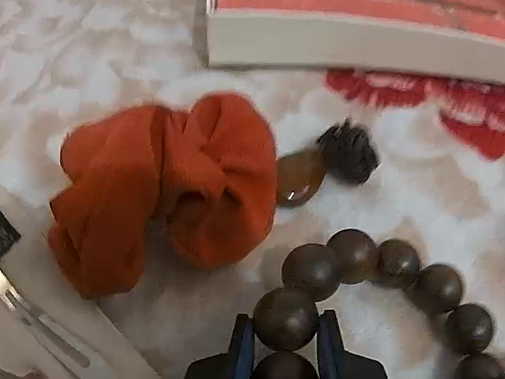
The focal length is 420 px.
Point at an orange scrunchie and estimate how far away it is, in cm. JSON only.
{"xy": [200, 171], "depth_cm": 12.6}
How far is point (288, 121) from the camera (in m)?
0.209
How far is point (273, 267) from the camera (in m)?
0.157
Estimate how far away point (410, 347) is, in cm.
14.2
